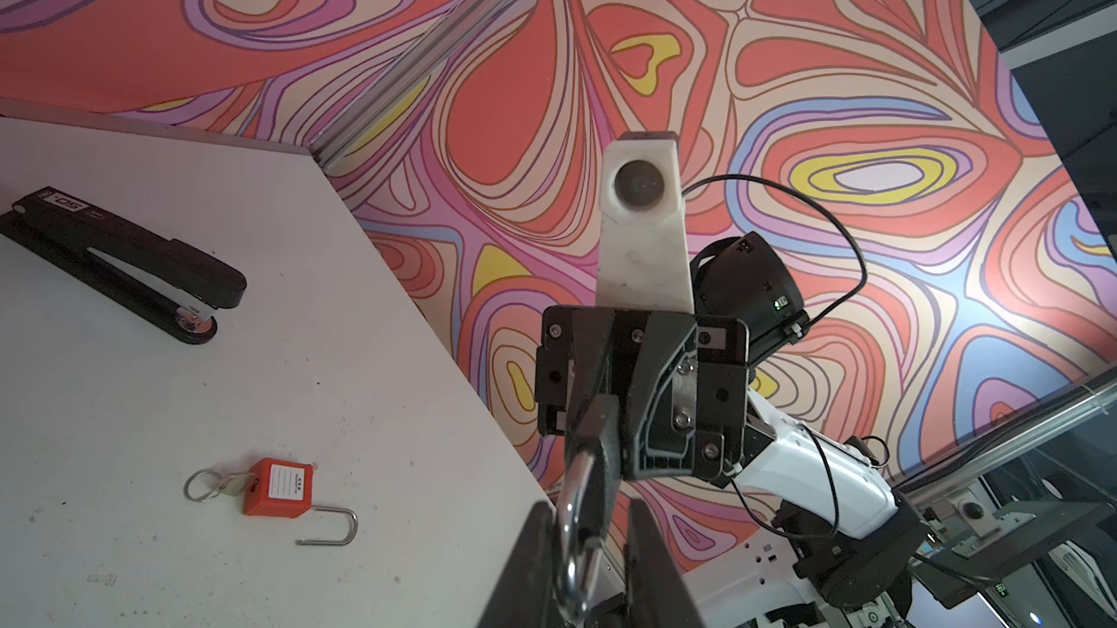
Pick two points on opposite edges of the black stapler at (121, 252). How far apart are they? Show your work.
Real size ≈ 6.0 cm
Opposite edges: (99, 291), (137, 225)
Size in the image = √((137 - 99)² + (291 - 225)²) = 76 px
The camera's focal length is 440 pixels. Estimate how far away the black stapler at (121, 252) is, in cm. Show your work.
Depth = focal length · real size / size in the image = 440 · 6.0 / 76 = 34.7 cm
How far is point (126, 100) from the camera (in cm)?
47.9
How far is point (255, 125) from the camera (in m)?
0.637
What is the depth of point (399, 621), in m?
0.425
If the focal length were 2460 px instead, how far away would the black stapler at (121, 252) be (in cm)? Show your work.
Depth = focal length · real size / size in the image = 2460 · 6.0 / 76 = 194.2 cm
